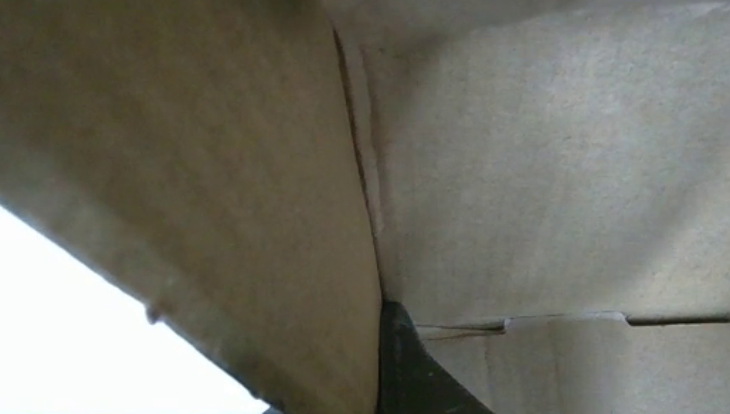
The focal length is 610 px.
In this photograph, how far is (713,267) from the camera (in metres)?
0.199

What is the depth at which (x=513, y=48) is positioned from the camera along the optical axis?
13.4cm

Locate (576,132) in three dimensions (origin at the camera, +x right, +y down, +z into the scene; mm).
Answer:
(53, -18, 152)

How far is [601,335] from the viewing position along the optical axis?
0.211m

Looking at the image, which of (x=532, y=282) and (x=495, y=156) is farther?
(x=532, y=282)

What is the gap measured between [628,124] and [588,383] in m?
0.096

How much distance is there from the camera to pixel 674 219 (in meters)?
0.178

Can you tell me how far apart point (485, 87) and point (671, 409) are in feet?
0.444

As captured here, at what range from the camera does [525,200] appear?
0.557 ft

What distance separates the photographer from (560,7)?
127 millimetres

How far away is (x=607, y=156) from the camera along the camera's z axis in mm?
159

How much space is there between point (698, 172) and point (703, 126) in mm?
16

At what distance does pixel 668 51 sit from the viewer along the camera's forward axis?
5.29 inches

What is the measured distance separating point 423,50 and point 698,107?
0.232ft

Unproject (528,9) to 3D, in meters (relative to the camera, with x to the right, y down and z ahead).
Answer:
(0.034, -0.040, 0.127)

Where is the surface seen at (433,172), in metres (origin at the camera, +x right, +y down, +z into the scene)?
(0.018, -0.009, 0.160)

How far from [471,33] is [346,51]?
0.027m

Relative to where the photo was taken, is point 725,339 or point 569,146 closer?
point 569,146

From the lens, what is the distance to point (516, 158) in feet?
0.519

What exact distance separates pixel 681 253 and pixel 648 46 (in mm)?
86
